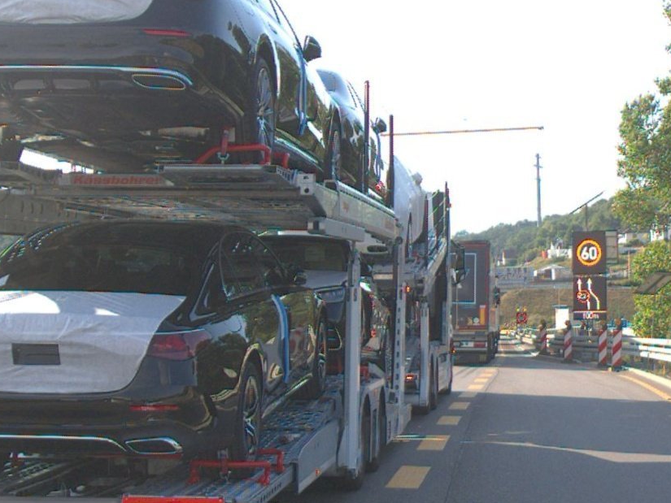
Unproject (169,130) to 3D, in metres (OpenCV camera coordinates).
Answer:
(-0.97, -0.67, 7.82)

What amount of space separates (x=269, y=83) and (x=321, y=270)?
4921 mm

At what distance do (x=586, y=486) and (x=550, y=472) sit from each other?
3.13 ft

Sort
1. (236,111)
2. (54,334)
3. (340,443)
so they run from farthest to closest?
(340,443)
(236,111)
(54,334)

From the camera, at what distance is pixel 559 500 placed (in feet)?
34.9

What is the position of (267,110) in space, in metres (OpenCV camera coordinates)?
(-0.41, -0.82, 8.09)

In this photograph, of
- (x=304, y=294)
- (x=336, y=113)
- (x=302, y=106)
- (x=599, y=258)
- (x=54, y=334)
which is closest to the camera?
(x=54, y=334)

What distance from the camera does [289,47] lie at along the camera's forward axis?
929 cm

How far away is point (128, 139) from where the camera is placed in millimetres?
8648

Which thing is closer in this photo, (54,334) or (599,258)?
(54,334)

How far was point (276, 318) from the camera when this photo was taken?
10255 millimetres

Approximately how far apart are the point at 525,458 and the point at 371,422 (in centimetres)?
247

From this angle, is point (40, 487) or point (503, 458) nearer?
point (40, 487)

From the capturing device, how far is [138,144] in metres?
8.90

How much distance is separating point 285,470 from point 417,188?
43.4 ft

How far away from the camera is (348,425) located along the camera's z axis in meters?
10.4

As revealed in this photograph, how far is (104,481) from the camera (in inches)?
346

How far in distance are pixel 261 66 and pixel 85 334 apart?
207 cm

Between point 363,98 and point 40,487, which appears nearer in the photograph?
point 40,487

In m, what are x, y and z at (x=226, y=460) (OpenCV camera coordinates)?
(-0.60, 1.11, 7.34)

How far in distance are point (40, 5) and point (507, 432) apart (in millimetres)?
11045

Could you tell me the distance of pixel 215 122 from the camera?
7.57 meters

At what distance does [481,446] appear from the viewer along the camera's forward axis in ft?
48.9
